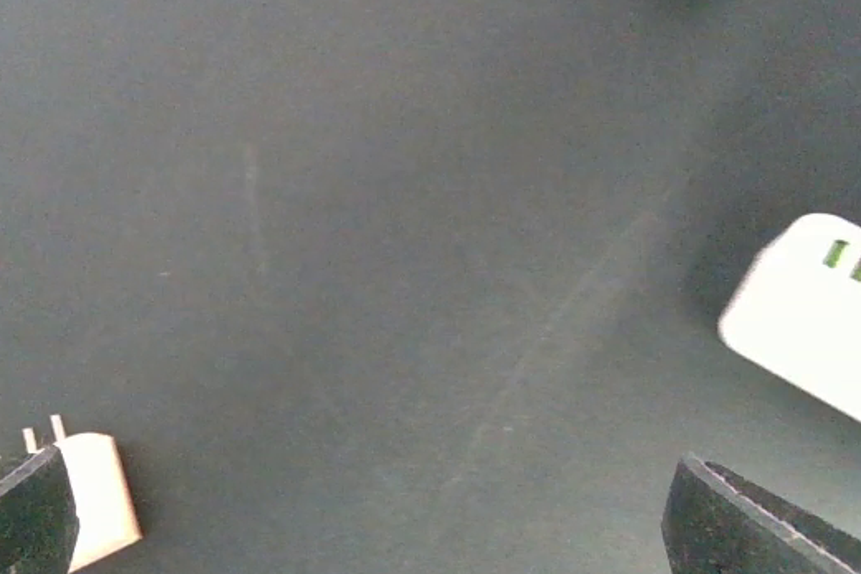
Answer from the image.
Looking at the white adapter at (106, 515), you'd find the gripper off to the right in this shot.
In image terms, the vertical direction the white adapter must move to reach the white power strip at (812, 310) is up.
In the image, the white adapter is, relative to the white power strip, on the left.
